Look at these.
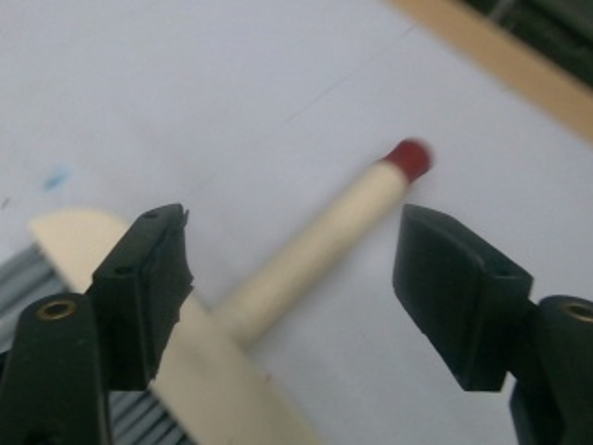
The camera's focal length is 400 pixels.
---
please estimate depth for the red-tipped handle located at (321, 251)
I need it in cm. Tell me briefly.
Looks like 18.8 cm.

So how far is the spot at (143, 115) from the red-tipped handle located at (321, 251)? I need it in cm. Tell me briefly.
Approximately 11.7 cm.

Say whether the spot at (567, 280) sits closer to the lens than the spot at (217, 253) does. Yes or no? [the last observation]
no

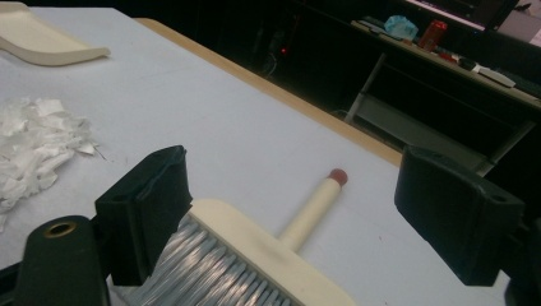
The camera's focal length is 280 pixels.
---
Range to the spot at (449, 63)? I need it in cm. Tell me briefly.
The depth is 106.8 cm.

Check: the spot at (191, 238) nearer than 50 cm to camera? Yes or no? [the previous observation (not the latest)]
yes

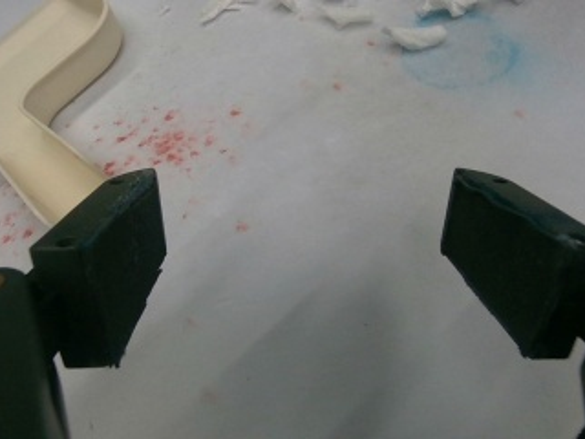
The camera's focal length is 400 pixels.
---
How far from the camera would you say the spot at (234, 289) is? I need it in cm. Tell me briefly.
I'd estimate 13.6 cm.

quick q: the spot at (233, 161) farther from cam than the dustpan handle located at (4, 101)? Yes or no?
no

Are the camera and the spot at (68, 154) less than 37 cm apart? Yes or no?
yes

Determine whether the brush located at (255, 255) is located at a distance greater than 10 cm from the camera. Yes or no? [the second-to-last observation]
yes

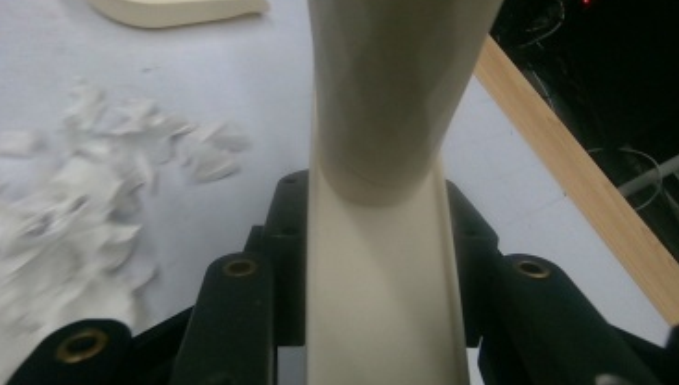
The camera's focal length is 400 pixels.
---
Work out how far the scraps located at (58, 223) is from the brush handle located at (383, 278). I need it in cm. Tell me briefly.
Around 14.4 cm.

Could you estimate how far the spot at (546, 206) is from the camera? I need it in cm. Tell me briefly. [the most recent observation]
Somewhere near 27.5 cm.

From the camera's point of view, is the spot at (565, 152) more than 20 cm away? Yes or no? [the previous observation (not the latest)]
no

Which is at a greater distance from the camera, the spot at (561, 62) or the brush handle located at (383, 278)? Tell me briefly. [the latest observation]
Looks like the spot at (561, 62).

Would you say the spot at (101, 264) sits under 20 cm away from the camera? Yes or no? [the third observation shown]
yes

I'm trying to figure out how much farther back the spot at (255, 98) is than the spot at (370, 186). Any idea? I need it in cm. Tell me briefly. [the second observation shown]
9.7 cm, approximately.

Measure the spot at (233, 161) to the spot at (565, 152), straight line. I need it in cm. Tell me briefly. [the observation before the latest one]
That's roughly 12.1 cm.

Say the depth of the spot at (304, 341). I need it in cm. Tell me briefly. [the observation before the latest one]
12.4 cm or so.

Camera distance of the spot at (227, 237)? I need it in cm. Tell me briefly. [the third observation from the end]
It's roughly 20.8 cm from the lens.

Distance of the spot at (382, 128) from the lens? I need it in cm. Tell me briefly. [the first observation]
Estimated at 24.9 cm.

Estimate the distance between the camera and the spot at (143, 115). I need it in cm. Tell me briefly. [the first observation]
20.7 cm from the camera.

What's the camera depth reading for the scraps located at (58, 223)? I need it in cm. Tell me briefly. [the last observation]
Estimated at 15.6 cm.

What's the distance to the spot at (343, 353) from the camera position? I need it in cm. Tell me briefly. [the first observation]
About 17.8 cm.

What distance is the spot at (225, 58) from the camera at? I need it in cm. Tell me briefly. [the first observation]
I'd say 24.3 cm.

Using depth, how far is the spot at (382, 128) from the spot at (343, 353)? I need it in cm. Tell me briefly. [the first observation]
~13.7 cm

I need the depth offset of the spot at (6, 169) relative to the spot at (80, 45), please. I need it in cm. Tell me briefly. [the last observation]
I'd say -4.3 cm.

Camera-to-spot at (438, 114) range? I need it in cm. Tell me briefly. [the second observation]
The camera is 146.9 cm from the spot at (438, 114).

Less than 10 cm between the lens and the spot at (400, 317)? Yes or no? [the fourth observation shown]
yes

